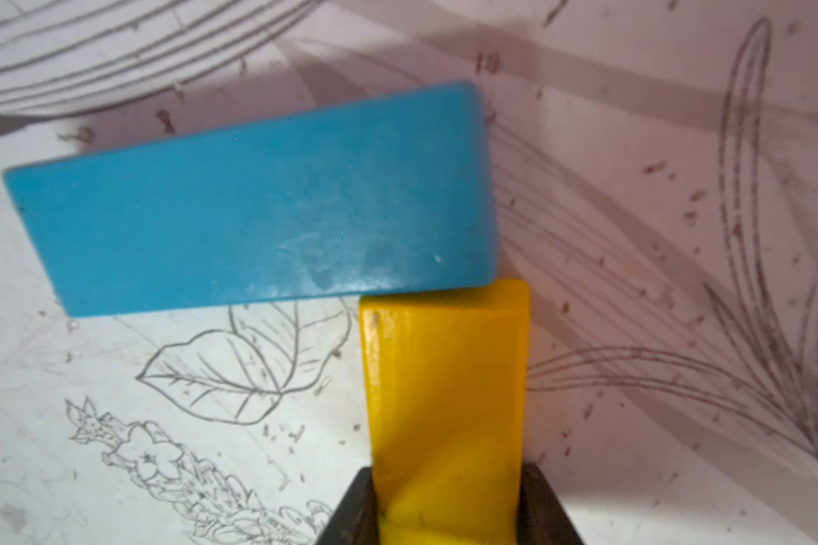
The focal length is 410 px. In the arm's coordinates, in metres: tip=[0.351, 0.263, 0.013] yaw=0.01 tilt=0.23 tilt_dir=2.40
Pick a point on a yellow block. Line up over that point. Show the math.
Yellow block: pixel (443, 345)
Where the gripper would land: (451, 493)
Offset right in the picture ≈ 0.000 m
Offset up in the picture ≈ 0.041 m
Picture right, in the arm's axes = (cos(yaw), sin(yaw)) = (cos(0.01), sin(0.01)) = (1.000, 0.010)
Picture up, in the arm's axes = (-sin(yaw), cos(yaw)) = (-0.010, 1.000)
Move = offset right × picture right + offset up × picture up = 0.000 × (1.000, 0.010) + 0.041 × (-0.010, 1.000) = (0.000, 0.041) m
Target = tip + move = (0.351, 0.263) + (0.000, 0.041) = (0.351, 0.304) m
Distance to move = √(0.000² + 0.041²) = 0.041 m
Already lined up (within 0.02 m)? 0.041 ≥ 0.02, so no
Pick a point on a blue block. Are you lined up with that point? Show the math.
Blue block: pixel (338, 200)
Where the gripper would land: (451, 493)
Offset right in the picture ≈ -0.017 m
Offset up in the picture ≈ 0.065 m
Picture right, in the arm's axes = (cos(yaw), sin(yaw)) = (cos(0.01), sin(0.01)) = (1.000, 0.010)
Picture up, in the arm's axes = (-sin(yaw), cos(yaw)) = (-0.010, 1.000)
Move = offset right × picture right + offset up × picture up = -0.017 × (1.000, 0.010) + 0.065 × (-0.010, 1.000) = (-0.018, 0.065) m
Target = tip + move = (0.351, 0.263) + (-0.018, 0.065) = (0.333, 0.328) m
Distance to move = √((-0.018)² + 0.065²) = 0.067 m
Lined up (within 0.02 m)? 0.067 ≥ 0.02, so no
